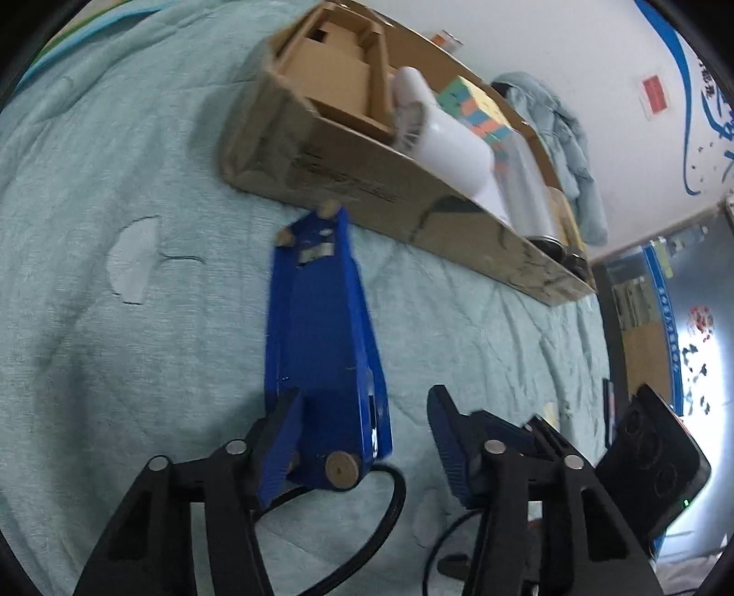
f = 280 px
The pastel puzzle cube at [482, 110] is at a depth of 198 mm.
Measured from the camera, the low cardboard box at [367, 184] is 161 mm away.
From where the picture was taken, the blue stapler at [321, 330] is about 128 mm away.
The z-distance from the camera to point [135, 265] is 110 mm.
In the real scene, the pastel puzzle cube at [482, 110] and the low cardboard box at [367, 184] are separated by 162 mm, point to point.
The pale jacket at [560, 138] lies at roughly 468 mm from the camera.
